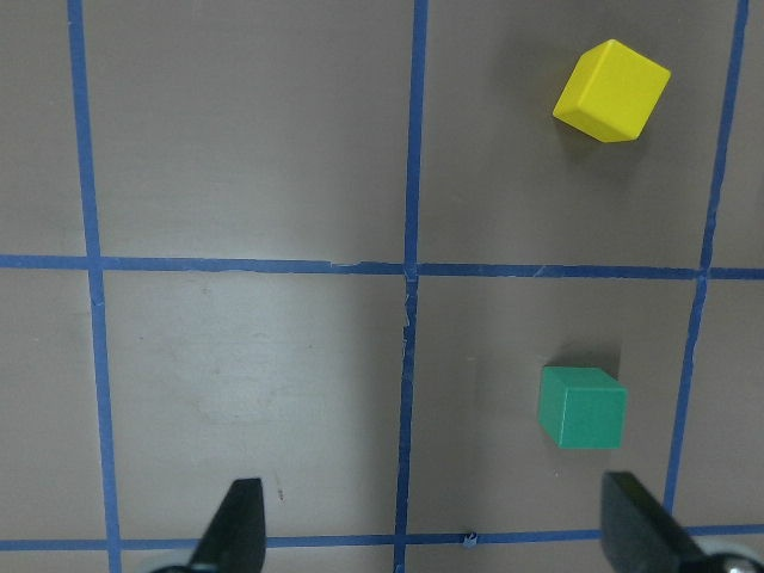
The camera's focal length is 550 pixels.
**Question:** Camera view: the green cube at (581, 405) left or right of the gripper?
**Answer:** Right.

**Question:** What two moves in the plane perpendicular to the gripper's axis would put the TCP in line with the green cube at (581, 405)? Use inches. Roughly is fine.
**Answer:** Right 5 inches; down 2 inches.

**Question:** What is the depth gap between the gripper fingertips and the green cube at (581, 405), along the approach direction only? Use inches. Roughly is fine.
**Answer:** About 10 inches.

